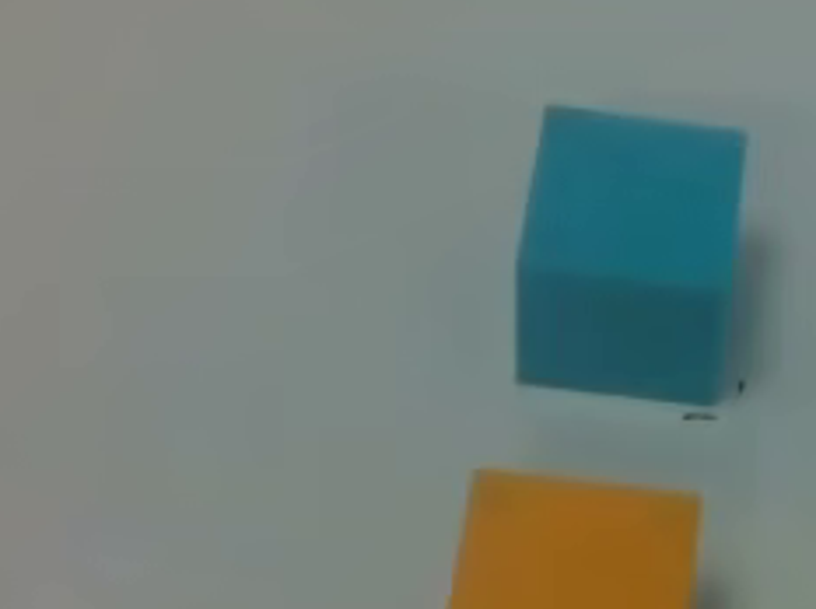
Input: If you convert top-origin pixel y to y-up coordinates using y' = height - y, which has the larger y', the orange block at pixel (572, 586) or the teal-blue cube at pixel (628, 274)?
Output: The teal-blue cube
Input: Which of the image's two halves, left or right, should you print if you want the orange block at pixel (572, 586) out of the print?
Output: Left
